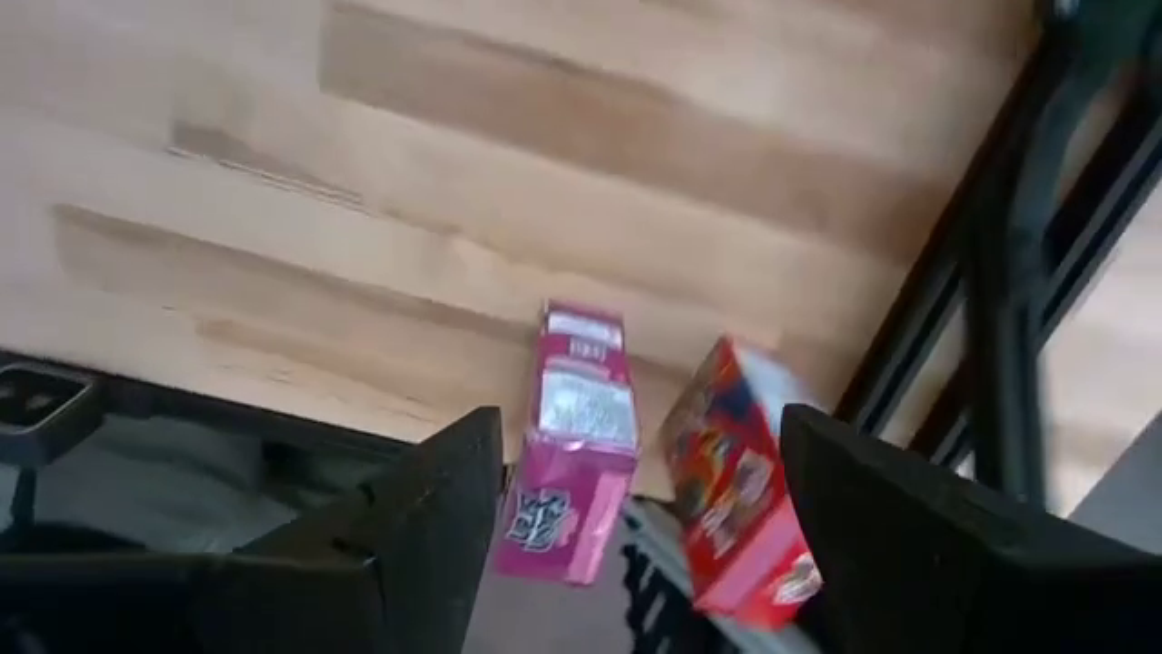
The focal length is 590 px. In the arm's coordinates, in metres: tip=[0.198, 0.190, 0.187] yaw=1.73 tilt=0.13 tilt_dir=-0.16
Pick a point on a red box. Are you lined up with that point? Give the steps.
Red box: at (756, 578)
Where the gripper would land: (629, 177)
Offset right in the picture ≈ 0.051 m
Offset up in the picture ≈ -0.124 m
Picture right, in the arm's axes = (cos(yaw), sin(yaw)) = (cos(1.73), sin(1.73)) = (-0.159, 0.987)
Picture up, in the arm's axes = (-sin(yaw), cos(yaw)) = (-0.987, -0.159)
Move = offset right · picture right + offset up · picture up = 0.051 · (-0.159, 0.987) + (-0.124) · (-0.987, -0.159) = (0.114, 0.070) m
New position = tip + move = (0.198, 0.190) + (0.114, 0.070) = (0.312, 0.260) m
Length of the move = √(0.114² + 0.070²) = 0.134 m
Lined up (within 0.02 m)? 0.134 ≥ 0.02, so no
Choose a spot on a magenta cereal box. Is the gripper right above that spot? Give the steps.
Magenta cereal box: at (578, 455)
Where the gripper would land: (629, 177)
Offset right in the picture ≈ -0.018 m
Offset up in the picture ≈ -0.067 m
Picture right, in the arm's axes = (cos(yaw), sin(yaw)) = (cos(1.73), sin(1.73)) = (-0.159, 0.987)
Picture up, in the arm's axes = (-sin(yaw), cos(yaw)) = (-0.987, -0.159)
Move = offset right · picture right + offset up · picture up = -0.018 · (-0.159, 0.987) + (-0.067) · (-0.987, -0.159) = (0.069, -0.007) m
New position = tip + move = (0.198, 0.190) + (0.069, -0.007) = (0.267, 0.183) m
Length of the move = √(0.069² + (-0.007)²) = 0.069 m
Lined up (within 0.02 m)? 0.069 ≥ 0.02, so no
